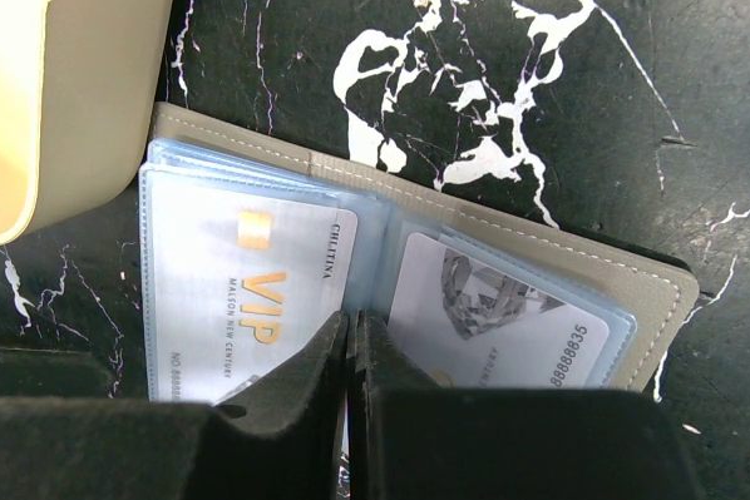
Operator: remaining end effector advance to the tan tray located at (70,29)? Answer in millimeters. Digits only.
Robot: 24
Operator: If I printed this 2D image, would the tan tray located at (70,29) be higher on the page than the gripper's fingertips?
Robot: yes
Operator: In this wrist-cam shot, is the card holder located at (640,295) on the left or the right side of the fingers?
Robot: right
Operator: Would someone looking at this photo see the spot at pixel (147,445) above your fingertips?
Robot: no
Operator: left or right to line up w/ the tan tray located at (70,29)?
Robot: left
